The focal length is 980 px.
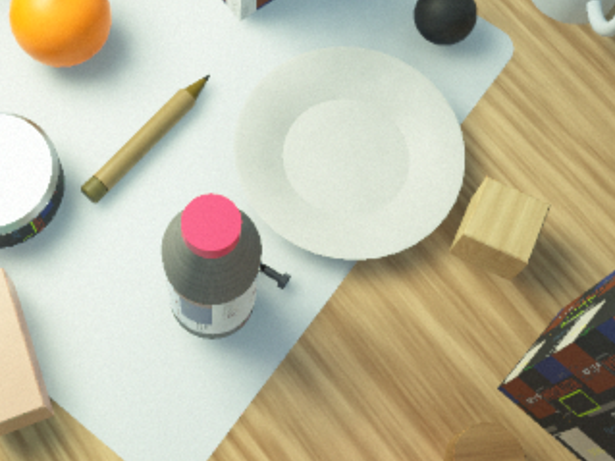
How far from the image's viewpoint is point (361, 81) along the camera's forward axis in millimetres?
666

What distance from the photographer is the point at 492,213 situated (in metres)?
0.61

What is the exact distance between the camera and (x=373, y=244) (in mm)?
626

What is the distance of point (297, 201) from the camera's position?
2.097ft

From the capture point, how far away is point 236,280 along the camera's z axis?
0.51 meters

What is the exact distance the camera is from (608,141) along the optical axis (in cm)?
68.1
